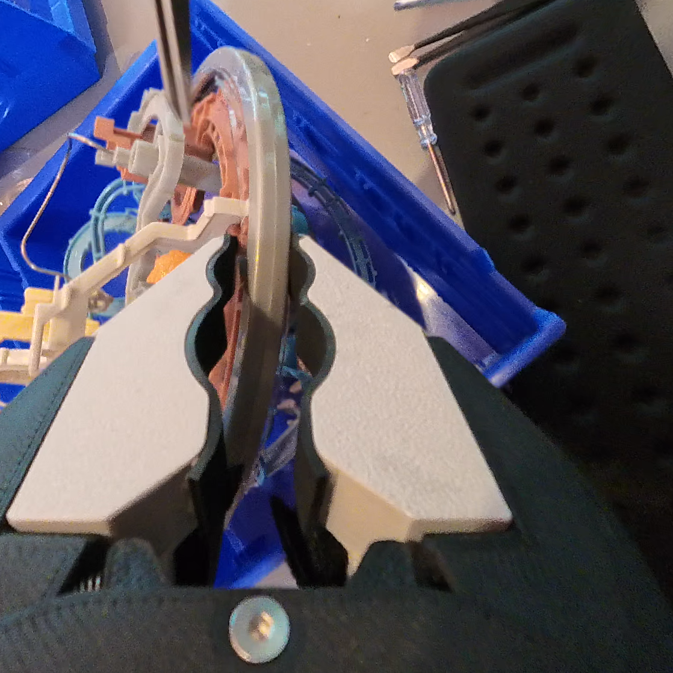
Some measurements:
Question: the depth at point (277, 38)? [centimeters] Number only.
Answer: 31.8

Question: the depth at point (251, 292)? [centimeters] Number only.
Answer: 12.1

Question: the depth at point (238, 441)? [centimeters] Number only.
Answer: 12.6

